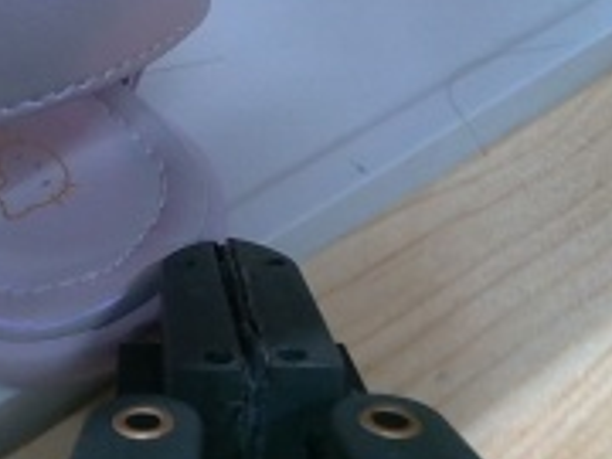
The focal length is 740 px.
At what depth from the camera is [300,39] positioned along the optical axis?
0.163 metres

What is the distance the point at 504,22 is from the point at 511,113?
0.024 m

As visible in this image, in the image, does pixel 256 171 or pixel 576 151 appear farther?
pixel 576 151

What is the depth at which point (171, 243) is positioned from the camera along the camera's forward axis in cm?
11.2

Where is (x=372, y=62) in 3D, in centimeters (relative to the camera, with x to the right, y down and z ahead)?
(1.3, -3.4, 16.0)

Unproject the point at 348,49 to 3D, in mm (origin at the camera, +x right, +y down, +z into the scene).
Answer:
(8, -38, 162)

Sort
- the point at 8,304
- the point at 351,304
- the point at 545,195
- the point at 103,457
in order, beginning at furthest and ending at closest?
the point at 545,195
the point at 351,304
the point at 8,304
the point at 103,457

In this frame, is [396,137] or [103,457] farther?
[396,137]

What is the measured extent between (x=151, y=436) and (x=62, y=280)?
0.047m

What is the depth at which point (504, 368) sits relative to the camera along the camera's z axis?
0.130 meters

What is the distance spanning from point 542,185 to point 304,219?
0.052m

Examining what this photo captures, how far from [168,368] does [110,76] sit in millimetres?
47

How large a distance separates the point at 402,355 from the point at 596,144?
0.066 meters

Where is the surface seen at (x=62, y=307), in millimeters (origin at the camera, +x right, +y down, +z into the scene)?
(-36, 11, 104)

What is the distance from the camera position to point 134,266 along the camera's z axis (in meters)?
0.110

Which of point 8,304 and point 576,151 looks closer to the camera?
point 8,304

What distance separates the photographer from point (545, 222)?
15.1 cm

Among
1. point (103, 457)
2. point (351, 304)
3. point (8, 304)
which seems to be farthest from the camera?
point (351, 304)

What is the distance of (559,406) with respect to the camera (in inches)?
5.03

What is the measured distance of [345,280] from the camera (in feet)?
0.450

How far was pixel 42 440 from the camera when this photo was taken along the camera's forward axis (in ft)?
0.366

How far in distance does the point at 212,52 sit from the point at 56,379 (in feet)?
0.266

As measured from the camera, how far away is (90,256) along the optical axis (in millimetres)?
106
